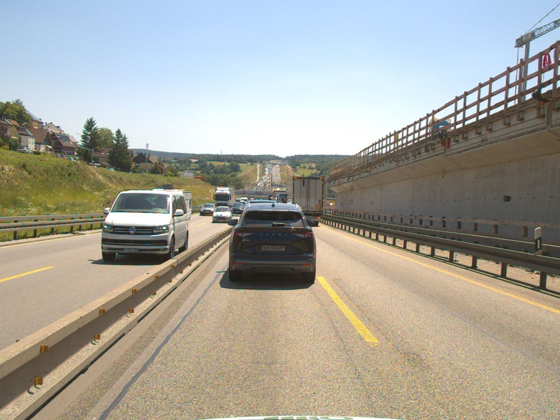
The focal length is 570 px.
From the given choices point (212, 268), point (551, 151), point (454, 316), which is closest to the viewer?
point (454, 316)

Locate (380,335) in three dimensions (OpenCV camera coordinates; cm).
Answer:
(124, 147, 698)

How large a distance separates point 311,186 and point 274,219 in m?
36.9

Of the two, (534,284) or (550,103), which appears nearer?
(534,284)

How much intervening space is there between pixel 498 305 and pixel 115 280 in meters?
7.32

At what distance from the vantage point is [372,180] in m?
48.7

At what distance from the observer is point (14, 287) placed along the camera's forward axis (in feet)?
34.2

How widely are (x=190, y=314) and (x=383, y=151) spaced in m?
35.4

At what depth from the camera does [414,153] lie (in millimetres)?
32794

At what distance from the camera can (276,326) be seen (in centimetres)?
735

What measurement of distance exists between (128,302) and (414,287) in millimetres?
6381

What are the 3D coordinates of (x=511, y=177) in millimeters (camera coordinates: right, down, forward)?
(9080, -1204, 22143)

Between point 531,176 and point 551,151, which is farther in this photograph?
point 531,176

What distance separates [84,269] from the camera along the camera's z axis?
531 inches

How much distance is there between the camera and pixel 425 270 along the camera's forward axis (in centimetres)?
1468

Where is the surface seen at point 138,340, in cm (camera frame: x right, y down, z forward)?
(-164, 144, 657)

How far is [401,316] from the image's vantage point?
814 centimetres

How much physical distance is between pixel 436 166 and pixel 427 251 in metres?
10.3

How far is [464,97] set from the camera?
960 inches

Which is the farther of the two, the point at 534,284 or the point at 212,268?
the point at 212,268

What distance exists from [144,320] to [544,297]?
286 inches

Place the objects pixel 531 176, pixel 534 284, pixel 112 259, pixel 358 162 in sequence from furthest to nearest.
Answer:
pixel 358 162 > pixel 531 176 > pixel 112 259 > pixel 534 284

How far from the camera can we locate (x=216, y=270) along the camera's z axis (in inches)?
545
